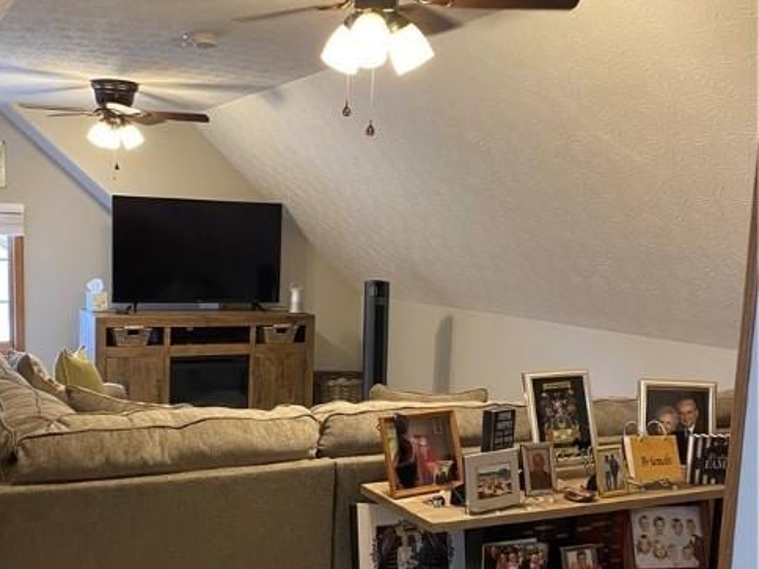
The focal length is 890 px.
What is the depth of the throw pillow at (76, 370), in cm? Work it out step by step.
Edges: (54, 376), (101, 376)
True size ≈ 22.8 cm
Size in pixels = 101 − 54 = 47 px
Distance = focal length × true size ÷ size in pixels = 890 × 22.8 ÷ 47 = 431.7 cm
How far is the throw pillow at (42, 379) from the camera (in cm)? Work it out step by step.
Edges: (17, 353), (64, 401)
True size ≈ 27.1 cm
Size in pixels = √((64 − 17)² + (401 − 353)²) = 67 px
Distance = focal length × true size ÷ size in pixels = 890 × 27.1 ÷ 67 = 360.0 cm
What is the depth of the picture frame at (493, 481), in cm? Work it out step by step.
Edges: (492, 451), (492, 512)
True size ≈ 16.5 cm
Size in pixels = 512 − 451 = 61 px
Distance = focal length × true size ÷ size in pixels = 890 × 16.5 ÷ 61 = 240.7 cm
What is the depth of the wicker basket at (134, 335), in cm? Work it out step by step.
Edges: (111, 336), (151, 334)
True size ≈ 29.0 cm
Size in pixels = √((151 − 111)² + (336 − 334)²) = 40 px
Distance = focal length × true size ÷ size in pixels = 890 × 29.0 ÷ 40 = 645.2 cm
